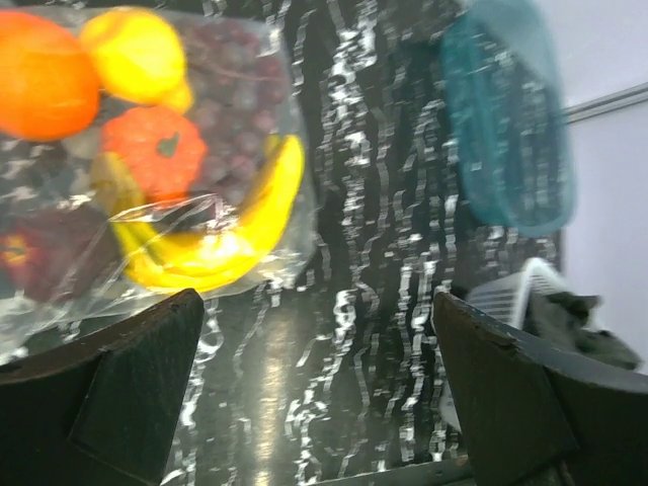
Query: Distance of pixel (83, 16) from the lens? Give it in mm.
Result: 272
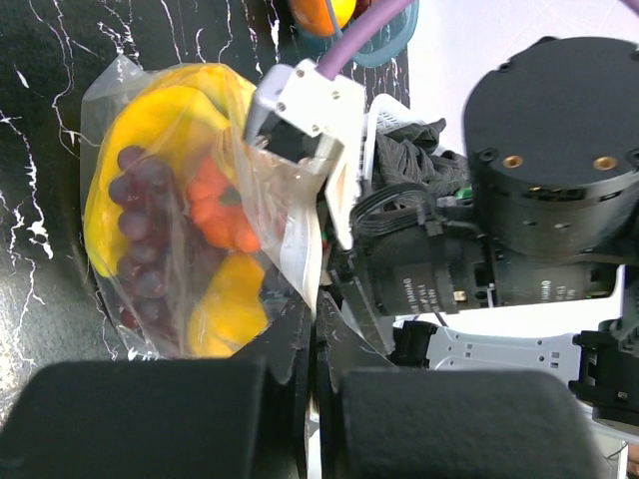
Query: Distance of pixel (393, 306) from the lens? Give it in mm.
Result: 194
